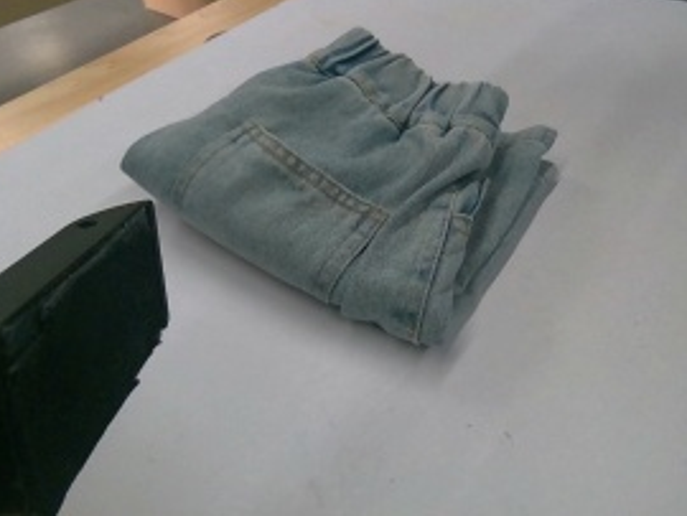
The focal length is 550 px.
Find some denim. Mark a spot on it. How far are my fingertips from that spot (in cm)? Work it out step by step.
Where the fingertips would meet: pixel (426, 220), depth ~ 11.2 cm
Denim: pixel (347, 171), depth ~ 27.4 cm
Ahead = object depth - fingertip depth = 27.4 - 11.2 = 16.2 cm
Right of the fingertips ~ -2.4 cm
Down from the fingertips ~ -2.2 cm
Total distance = sqrt(ahead**2 + right**2 + down**2) = sqrt(16.2**2 + (-2.4)**2 + (-2.2)**2) = 16.5 cm
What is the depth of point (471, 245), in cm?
27.4
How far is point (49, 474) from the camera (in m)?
0.063
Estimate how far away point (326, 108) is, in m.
0.306
